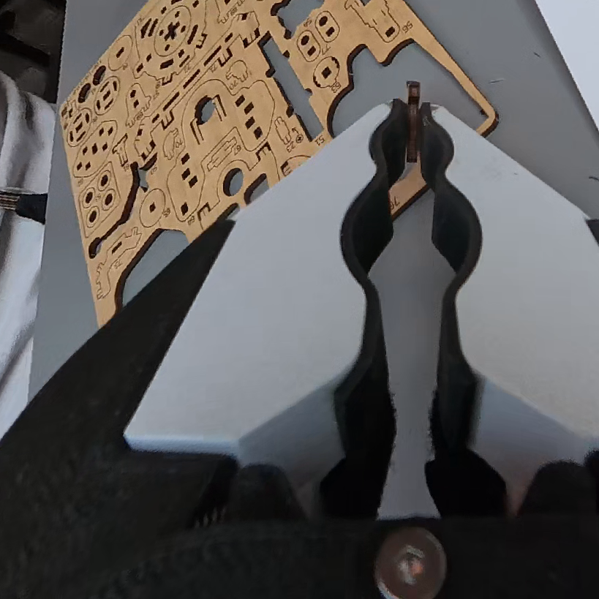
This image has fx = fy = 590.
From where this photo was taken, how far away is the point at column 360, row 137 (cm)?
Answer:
11.3
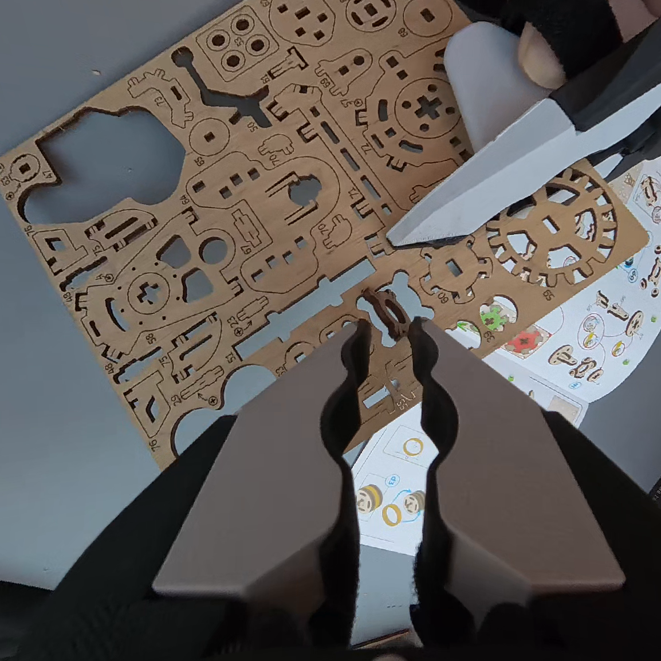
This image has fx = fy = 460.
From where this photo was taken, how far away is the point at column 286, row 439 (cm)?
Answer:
9.0
